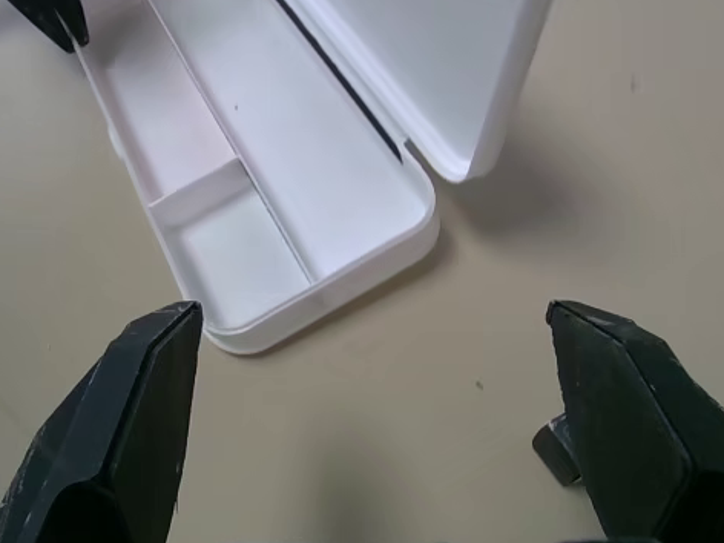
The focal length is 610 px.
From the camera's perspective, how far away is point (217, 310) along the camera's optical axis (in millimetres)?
194

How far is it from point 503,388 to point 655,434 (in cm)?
9.2

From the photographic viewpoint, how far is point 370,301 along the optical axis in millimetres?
196

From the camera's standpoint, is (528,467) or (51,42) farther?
(51,42)

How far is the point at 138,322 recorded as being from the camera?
0.103m

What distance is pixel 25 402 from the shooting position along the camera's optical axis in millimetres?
186

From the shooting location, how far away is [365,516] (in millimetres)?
162

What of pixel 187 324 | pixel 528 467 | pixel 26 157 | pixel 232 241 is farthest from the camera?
pixel 26 157

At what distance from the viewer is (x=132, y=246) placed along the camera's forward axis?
0.705ft

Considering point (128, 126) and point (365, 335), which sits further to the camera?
point (128, 126)

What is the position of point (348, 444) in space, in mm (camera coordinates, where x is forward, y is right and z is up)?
(172, -4, -50)

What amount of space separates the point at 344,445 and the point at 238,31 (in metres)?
0.185

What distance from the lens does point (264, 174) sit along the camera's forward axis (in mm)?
219

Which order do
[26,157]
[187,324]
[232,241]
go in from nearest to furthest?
[187,324], [232,241], [26,157]

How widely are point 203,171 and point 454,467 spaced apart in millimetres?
138

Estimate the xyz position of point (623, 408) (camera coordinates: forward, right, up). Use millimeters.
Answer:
(95, 40, -21)

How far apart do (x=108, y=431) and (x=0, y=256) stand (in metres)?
0.176

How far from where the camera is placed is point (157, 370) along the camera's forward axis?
0.093m

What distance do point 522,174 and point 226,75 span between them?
4.96 inches

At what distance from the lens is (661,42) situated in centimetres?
23.6

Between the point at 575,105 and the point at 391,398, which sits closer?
the point at 391,398

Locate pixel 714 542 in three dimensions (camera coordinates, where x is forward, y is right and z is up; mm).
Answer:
(79, 45, -35)

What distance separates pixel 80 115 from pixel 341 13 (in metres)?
0.119
